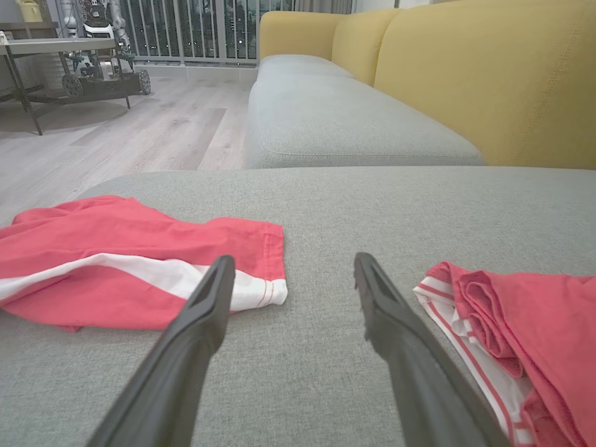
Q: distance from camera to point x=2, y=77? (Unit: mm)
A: Around 1905mm
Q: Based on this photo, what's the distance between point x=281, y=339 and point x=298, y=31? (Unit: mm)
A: Around 2938mm
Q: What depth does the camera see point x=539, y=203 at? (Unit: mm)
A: Around 387mm
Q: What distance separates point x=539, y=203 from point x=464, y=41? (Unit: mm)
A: Around 706mm
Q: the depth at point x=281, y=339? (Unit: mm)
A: Around 213mm
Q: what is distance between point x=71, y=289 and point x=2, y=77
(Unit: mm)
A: Around 2714mm
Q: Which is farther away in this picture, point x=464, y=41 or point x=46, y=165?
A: Point x=46, y=165
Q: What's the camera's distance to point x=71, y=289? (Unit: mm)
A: Around 217mm
